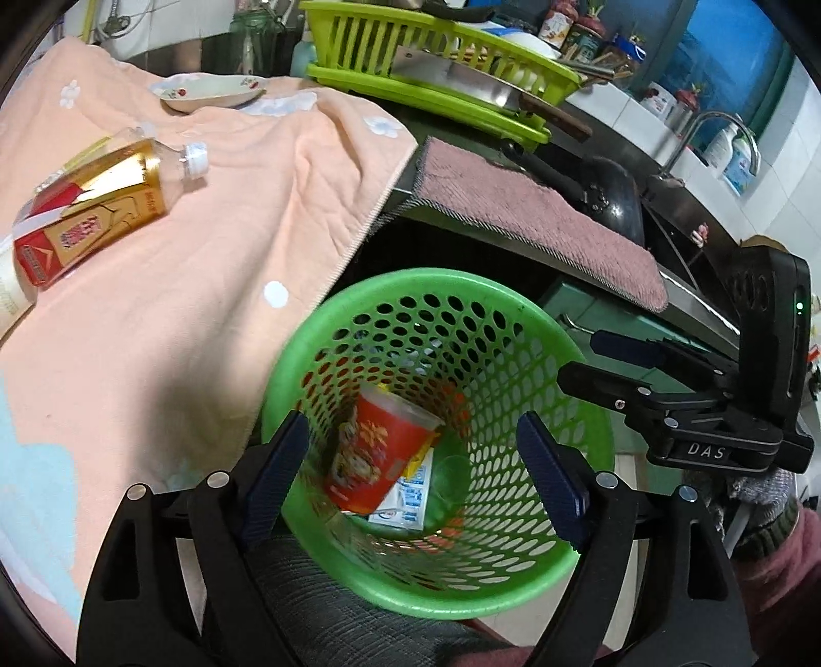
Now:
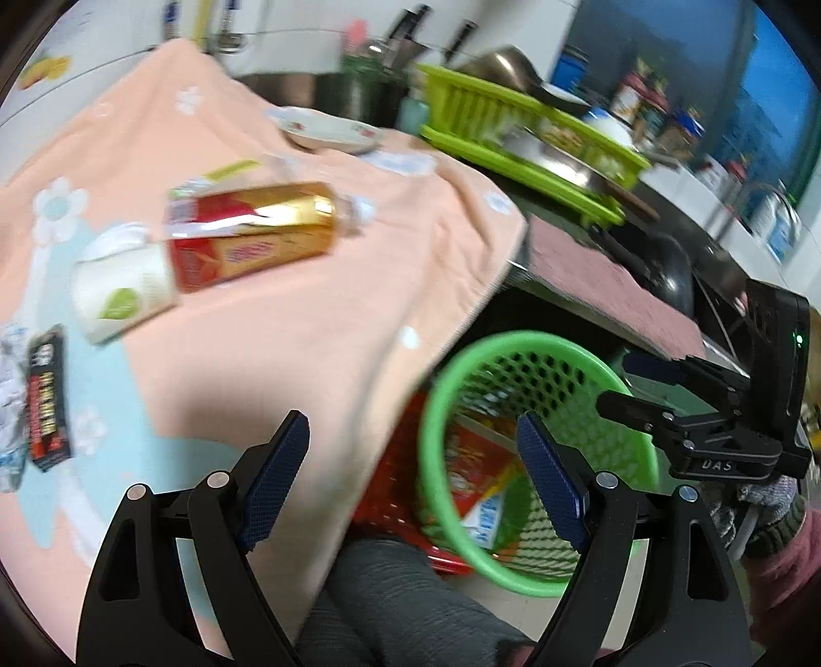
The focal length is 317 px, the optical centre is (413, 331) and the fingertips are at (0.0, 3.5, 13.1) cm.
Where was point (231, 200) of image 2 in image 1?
[64, 183]
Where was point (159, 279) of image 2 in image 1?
[10, 284]
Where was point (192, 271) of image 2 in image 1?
[36, 267]
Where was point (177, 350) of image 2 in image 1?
[31, 352]
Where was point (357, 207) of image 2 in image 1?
[190, 154]
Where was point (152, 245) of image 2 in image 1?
[7, 252]
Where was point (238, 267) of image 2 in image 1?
[75, 251]
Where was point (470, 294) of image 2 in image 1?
[344, 232]
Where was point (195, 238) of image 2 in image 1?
[31, 232]
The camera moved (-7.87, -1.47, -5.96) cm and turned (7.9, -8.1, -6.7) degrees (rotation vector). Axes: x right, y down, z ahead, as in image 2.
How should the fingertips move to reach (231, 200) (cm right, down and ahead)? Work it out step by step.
Same point in image 1: (64, 183)
Lens distortion: too large to triangulate
Estimated depth ≈ 20.1 cm
Right of the camera ≈ -14.1 cm
Down from the camera ≈ -10.2 cm
Offset = (right, down, depth) - fingertips = (-14.1, -10.2, 20.1) - (0.0, 3.5, 13.1) = (-14.1, -13.7, 7.0) cm
Between the fingers? no
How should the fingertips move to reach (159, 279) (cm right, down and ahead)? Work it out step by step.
Same point in image 1: (10, 284)
Lens distortion: too large to triangulate
Estimated depth ≈ 17.1 cm
Right of the camera ≈ -18.2 cm
Down from the camera ≈ -3.7 cm
Offset = (right, down, depth) - fingertips = (-18.2, -3.7, 17.1) - (0.0, 3.5, 13.1) = (-18.2, -7.2, 4.0) cm
Between the fingers? no
